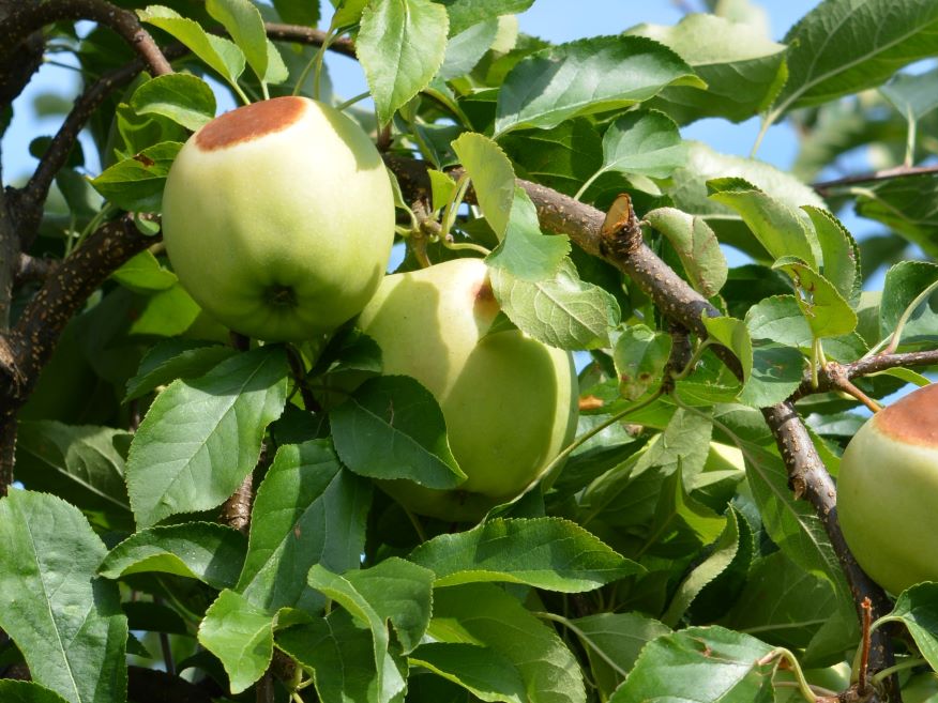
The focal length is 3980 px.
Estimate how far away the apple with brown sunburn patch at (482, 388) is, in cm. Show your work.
Edge pixels: (468, 258), (468, 520)
True size ≈ 7.8 cm
Size in pixels = 520 - 258 = 262 px
Depth = focal length * true size / size in pixels = 3980 * 7.8 / 262 = 118.5 cm
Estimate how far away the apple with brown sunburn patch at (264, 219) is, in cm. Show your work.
Edge pixels: (278, 97), (278, 342)
True size ≈ 7.1 cm
Size in pixels = 342 - 97 = 245 px
Depth = focal length * true size / size in pixels = 3980 * 7.1 / 245 = 115.3 cm
